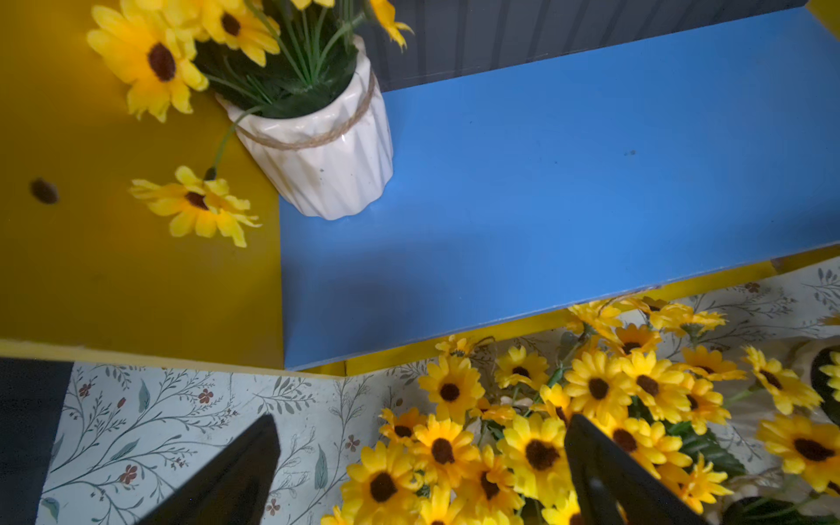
1. Relative to the gripper's current aim, how far over and up or down is the blue board @ (605, 172)?
Right 5.5 inches, up 1.8 inches
2. Estimate how much forward motion is left before the fingertips draw even with the blue board @ (605, 172).
Around 6.4 inches
